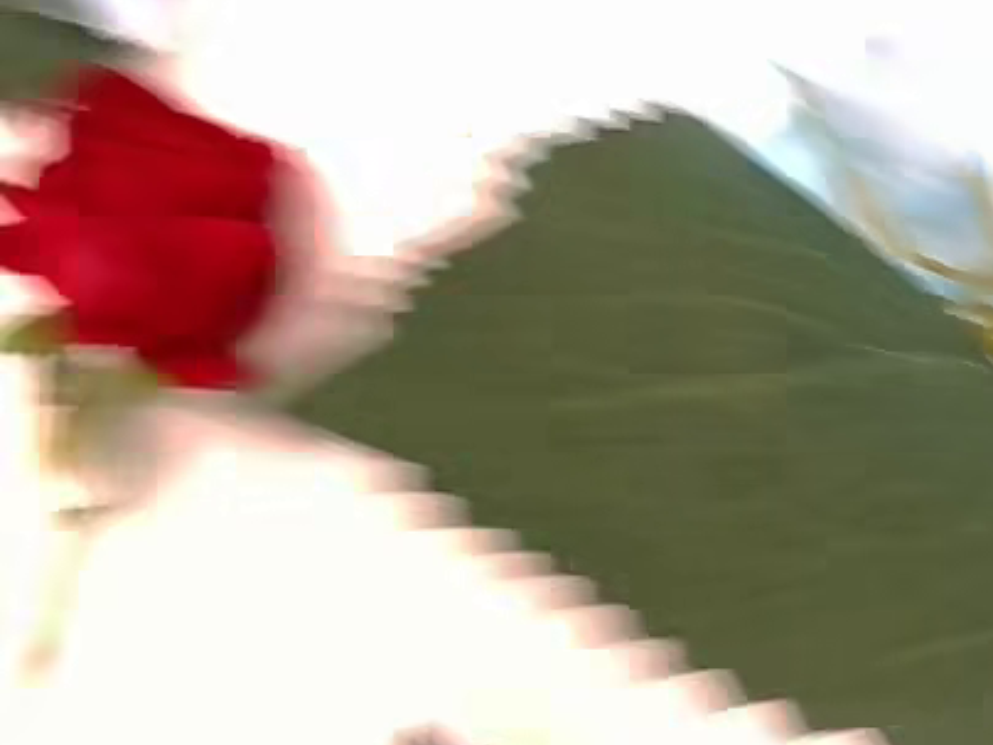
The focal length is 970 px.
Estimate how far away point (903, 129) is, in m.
0.206
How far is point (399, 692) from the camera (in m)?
0.275
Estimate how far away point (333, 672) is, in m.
0.288
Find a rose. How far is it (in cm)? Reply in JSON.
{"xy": [153, 229], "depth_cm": 24.1}
